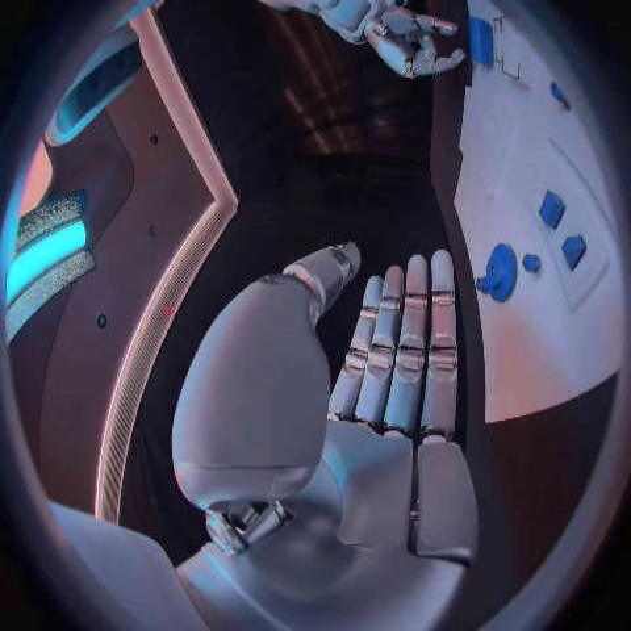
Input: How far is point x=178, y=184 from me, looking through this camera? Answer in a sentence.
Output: The distance from the camera to point x=178, y=184 is 111.7 centimeters.
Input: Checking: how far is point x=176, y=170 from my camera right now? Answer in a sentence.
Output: Point x=176, y=170 is at a depth of 107.6 centimeters.
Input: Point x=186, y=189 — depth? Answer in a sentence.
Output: The camera is separated from point x=186, y=189 by 118.7 centimeters.
